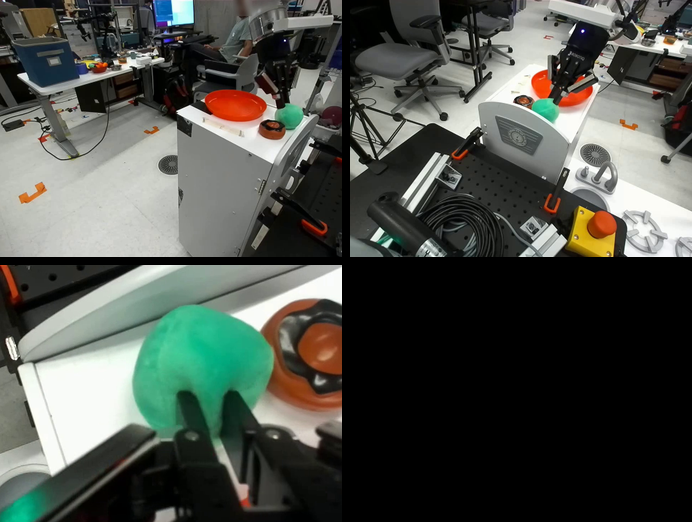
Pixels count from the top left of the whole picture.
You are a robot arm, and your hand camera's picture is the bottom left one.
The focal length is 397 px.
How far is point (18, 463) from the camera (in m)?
0.590
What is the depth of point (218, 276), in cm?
20.6
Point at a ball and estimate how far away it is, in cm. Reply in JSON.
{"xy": [197, 350], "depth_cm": 16.8}
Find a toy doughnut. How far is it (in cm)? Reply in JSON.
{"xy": [327, 348], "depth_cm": 19.6}
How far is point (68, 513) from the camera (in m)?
0.092
